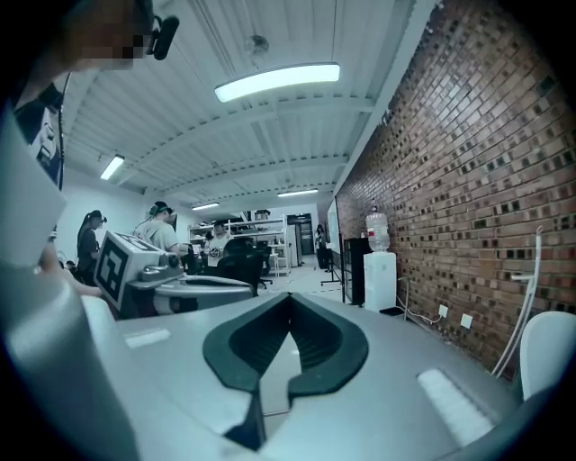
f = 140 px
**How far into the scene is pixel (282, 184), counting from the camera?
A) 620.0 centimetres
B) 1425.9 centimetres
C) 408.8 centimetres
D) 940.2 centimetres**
C

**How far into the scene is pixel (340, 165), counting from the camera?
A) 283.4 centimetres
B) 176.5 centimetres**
A

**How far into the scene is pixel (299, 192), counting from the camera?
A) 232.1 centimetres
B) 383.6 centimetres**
B

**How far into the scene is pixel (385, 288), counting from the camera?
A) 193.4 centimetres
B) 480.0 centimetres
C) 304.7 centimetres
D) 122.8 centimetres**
D

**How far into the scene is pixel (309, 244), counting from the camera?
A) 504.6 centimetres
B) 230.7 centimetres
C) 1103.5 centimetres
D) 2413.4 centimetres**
A

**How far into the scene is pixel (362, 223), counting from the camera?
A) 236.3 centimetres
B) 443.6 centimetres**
A

